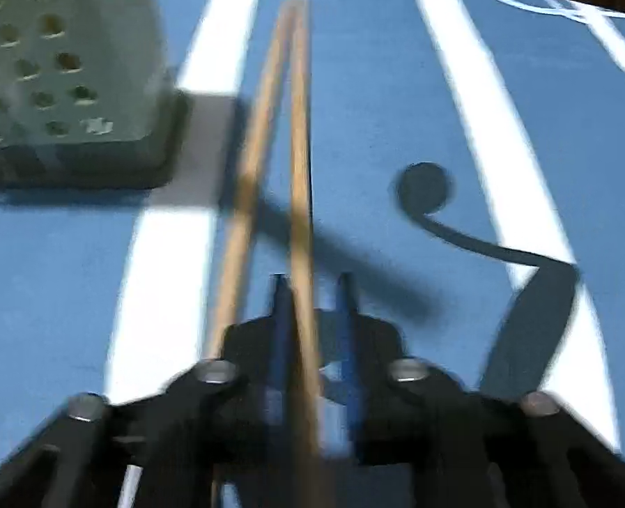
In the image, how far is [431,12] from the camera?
22.3 cm

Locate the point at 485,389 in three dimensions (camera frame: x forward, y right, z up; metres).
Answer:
(0.121, 0.052, -0.043)

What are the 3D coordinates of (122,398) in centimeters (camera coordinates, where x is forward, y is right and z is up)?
(12.0, -5.8, -4.7)

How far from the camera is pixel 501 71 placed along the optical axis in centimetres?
19.6

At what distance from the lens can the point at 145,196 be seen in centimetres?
15.7

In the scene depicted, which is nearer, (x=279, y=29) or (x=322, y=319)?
(x=322, y=319)

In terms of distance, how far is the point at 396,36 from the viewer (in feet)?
0.686

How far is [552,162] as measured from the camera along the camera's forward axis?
0.165 m

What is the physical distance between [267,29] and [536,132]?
0.495ft

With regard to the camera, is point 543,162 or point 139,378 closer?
point 139,378

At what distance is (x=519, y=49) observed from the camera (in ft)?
0.677

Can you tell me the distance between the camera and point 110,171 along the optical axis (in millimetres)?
155

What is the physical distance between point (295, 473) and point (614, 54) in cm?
29.8

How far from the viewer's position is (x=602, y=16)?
9.34 inches

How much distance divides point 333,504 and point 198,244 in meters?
0.096

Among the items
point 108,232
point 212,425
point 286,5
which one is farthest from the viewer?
point 286,5

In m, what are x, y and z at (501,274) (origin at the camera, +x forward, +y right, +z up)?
(0.140, 0.065, -0.009)

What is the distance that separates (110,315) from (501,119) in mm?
181

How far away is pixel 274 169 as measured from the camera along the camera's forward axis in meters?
0.163

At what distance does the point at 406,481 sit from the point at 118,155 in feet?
0.480

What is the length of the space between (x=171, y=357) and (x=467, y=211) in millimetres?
115

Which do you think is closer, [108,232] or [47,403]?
[47,403]

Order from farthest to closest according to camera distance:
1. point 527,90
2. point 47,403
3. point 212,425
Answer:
1. point 527,90
2. point 47,403
3. point 212,425
